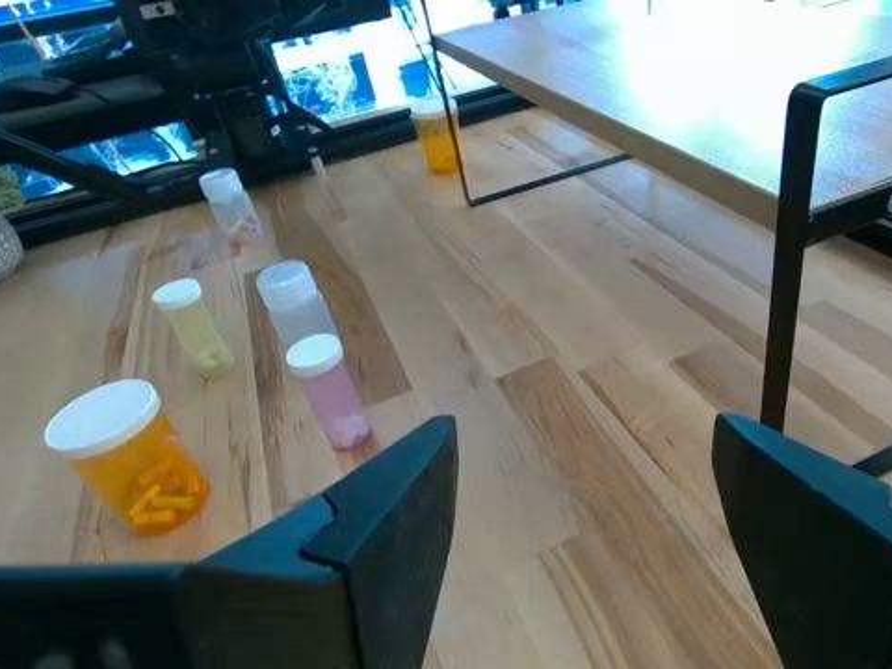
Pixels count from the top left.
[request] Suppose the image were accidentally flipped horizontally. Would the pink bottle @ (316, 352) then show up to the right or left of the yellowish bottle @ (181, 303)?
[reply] Left
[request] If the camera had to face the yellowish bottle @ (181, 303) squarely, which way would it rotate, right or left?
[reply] Left
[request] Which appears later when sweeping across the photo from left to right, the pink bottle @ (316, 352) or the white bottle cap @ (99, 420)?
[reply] The pink bottle
